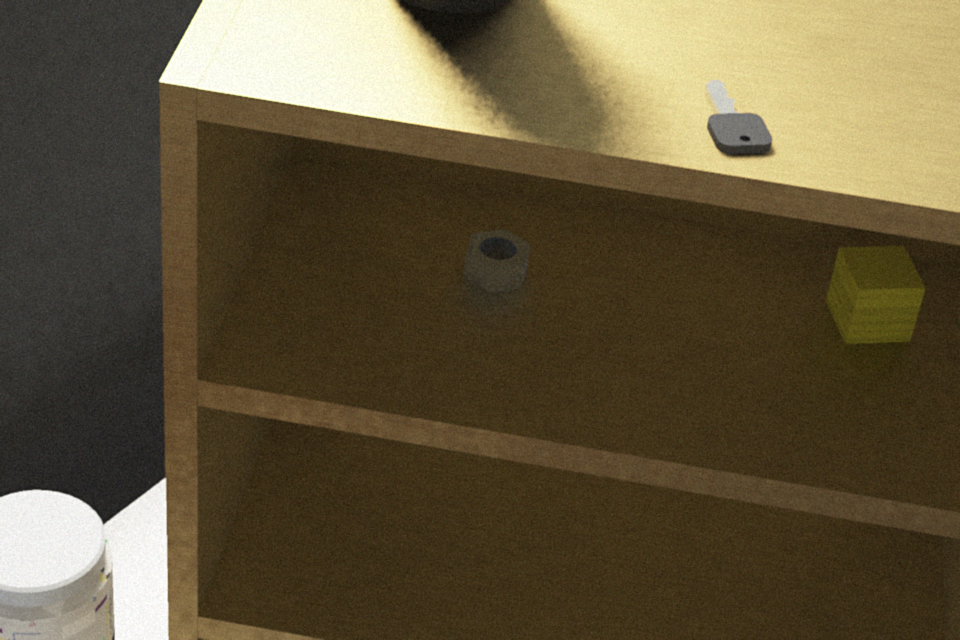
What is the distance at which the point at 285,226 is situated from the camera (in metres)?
0.91

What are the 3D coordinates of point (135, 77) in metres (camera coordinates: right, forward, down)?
(-0.229, 1.365, -0.161)

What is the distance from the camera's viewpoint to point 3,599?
111.0 cm

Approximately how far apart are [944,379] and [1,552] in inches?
21.05

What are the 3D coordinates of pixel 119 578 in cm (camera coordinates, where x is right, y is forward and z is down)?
(-23.2, 132.3, 16.7)

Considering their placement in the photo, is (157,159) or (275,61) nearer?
(275,61)

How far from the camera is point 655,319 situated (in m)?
0.88

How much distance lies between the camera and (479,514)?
979mm

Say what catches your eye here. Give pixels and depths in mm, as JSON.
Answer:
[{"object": "cube", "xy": [875, 294], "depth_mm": 866}]

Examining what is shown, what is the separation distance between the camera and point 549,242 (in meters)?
0.92

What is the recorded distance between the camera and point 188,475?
0.86 metres

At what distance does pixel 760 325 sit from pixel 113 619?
18.49 inches

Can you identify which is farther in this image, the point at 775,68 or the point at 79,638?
the point at 79,638

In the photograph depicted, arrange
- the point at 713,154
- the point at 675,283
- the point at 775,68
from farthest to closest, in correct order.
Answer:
the point at 675,283, the point at 775,68, the point at 713,154

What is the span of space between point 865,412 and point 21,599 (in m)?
0.50

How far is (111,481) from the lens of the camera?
1.56 meters

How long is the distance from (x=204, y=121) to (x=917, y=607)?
41.8cm

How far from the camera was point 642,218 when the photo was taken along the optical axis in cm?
94.0
